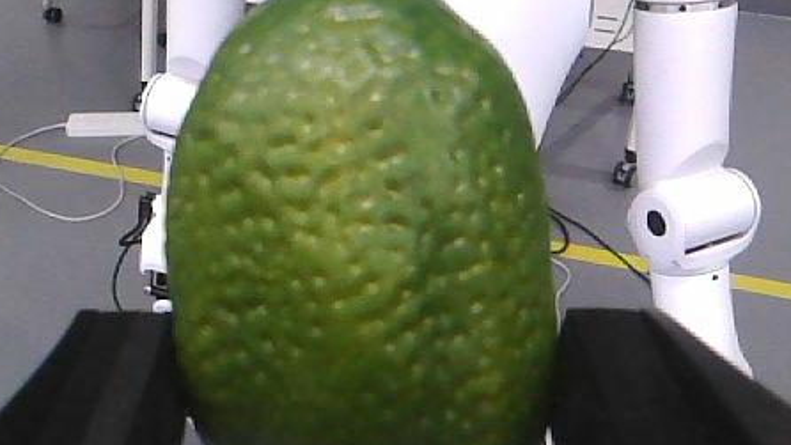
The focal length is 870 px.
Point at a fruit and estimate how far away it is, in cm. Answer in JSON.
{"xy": [359, 233], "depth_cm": 10.3}
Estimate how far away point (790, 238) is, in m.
2.239
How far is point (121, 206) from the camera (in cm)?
221.2
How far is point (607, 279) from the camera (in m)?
2.073
